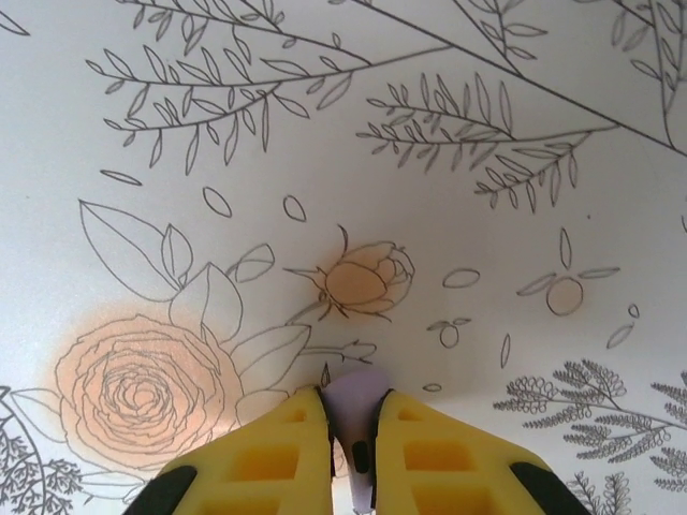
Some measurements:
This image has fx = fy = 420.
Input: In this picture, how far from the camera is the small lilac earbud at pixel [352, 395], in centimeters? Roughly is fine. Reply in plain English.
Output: The depth of the small lilac earbud at pixel [352, 395] is 9 cm.
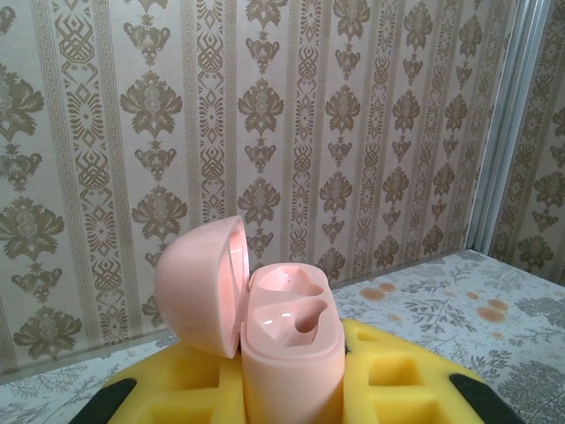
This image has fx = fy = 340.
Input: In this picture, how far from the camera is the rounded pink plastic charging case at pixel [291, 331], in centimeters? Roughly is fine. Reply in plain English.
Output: The depth of the rounded pink plastic charging case at pixel [291, 331] is 7 cm.
